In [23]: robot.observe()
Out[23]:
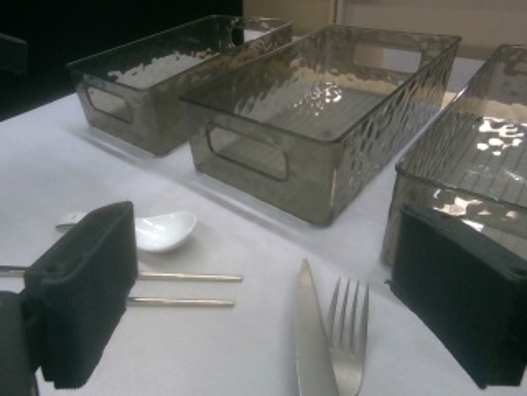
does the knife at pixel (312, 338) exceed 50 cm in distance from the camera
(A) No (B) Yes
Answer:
A
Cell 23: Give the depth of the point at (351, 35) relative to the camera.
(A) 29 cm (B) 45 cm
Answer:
B
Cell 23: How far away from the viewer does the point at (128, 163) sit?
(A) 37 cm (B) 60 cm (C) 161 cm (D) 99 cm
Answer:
A
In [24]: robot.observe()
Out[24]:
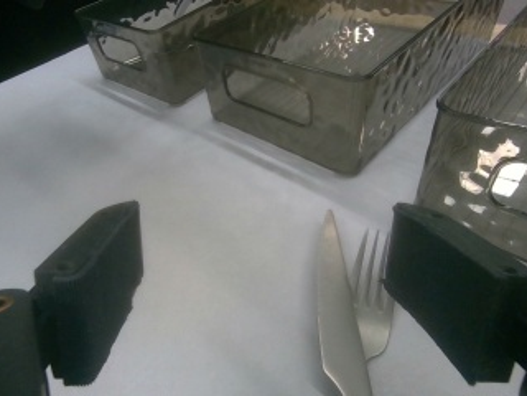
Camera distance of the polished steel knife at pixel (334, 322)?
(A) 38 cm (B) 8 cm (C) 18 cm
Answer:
C
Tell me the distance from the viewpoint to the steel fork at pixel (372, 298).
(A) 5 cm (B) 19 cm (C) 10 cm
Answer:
B
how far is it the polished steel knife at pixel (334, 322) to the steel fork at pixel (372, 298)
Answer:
3 cm
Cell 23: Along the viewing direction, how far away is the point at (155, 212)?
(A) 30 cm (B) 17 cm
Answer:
A
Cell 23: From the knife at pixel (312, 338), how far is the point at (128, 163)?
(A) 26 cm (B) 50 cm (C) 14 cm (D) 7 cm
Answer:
A
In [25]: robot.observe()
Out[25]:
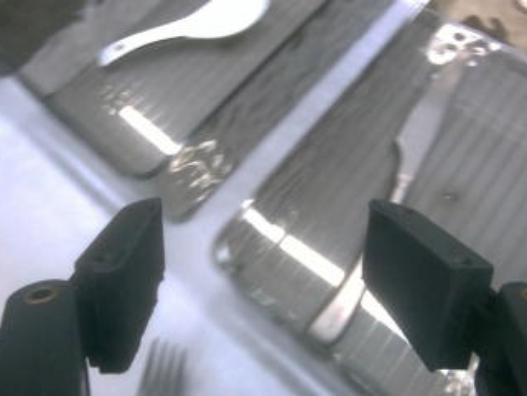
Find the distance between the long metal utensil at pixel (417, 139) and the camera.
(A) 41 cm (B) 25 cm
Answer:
B
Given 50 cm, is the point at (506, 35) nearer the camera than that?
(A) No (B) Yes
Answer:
B
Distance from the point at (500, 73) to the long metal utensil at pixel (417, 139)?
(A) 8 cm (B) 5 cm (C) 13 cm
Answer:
A
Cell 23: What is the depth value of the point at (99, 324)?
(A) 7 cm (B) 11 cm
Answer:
A
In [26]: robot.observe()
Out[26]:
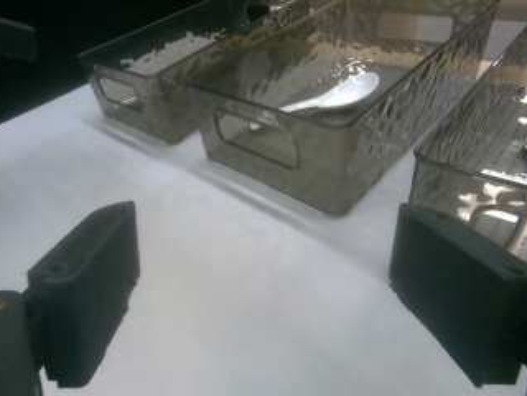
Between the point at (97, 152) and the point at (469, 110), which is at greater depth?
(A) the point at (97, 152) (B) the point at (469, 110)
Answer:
A
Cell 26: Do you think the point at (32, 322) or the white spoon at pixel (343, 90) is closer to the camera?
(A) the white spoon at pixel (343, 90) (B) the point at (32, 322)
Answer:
B
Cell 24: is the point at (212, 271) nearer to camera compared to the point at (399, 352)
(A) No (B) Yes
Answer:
A
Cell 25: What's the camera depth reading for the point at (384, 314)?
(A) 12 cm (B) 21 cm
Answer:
B
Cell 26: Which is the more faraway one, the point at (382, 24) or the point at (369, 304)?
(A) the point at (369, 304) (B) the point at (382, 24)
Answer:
B
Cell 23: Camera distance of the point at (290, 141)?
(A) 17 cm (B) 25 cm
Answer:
B
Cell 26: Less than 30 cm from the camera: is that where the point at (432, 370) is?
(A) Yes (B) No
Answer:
A
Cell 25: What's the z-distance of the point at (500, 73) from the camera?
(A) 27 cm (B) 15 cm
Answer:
A
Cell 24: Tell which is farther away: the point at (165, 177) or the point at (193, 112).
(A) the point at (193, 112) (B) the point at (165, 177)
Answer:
A
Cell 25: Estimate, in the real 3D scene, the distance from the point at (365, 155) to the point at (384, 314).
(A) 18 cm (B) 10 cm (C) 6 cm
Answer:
B
